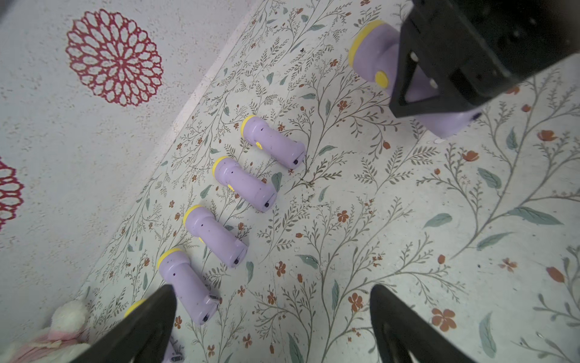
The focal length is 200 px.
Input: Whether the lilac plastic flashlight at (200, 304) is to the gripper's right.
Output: no
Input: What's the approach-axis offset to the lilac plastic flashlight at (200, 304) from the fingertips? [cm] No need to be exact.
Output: 12 cm or so.
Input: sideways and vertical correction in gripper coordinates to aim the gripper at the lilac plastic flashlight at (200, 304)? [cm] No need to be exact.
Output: Move the gripper 10 cm left and 18 cm down.
